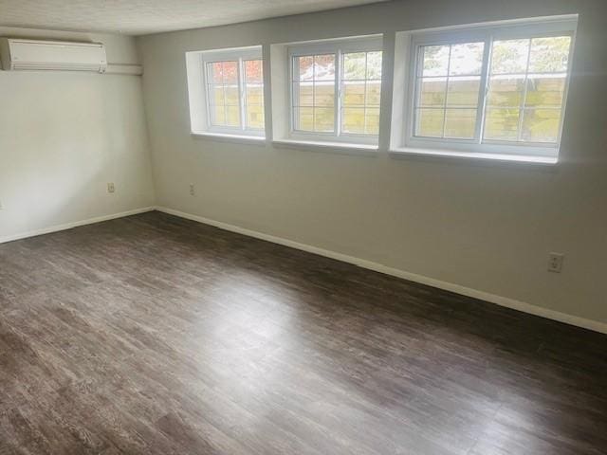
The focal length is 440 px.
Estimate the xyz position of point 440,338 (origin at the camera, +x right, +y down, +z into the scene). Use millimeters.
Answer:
(828, 673, 2664)

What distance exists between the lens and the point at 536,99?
2.86 metres

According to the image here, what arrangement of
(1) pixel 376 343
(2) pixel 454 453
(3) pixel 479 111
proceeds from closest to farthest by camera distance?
1. (2) pixel 454 453
2. (1) pixel 376 343
3. (3) pixel 479 111

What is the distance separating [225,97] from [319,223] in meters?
1.85

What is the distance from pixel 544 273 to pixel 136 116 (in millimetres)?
4644

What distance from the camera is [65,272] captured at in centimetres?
370

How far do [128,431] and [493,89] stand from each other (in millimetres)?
2957

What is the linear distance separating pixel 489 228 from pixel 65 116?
4341 mm

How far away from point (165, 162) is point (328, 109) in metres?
2.41

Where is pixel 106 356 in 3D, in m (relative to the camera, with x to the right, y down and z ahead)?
(-1.11, 0.73, 2.50)

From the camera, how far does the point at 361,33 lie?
3322mm

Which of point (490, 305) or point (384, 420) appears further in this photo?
point (490, 305)

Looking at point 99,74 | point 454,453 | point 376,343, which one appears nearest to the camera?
point 454,453

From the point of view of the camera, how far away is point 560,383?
225cm

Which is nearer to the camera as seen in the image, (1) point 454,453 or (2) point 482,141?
(1) point 454,453

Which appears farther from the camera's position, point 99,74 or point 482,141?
point 99,74

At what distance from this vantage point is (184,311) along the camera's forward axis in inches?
119

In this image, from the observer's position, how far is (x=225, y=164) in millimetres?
4664

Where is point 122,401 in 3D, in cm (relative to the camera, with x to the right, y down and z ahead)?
(-87, 84, 212)

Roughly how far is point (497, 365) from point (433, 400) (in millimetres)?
518

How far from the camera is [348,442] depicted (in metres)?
1.87

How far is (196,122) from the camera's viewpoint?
4.91 metres

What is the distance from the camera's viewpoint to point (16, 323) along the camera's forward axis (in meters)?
2.86
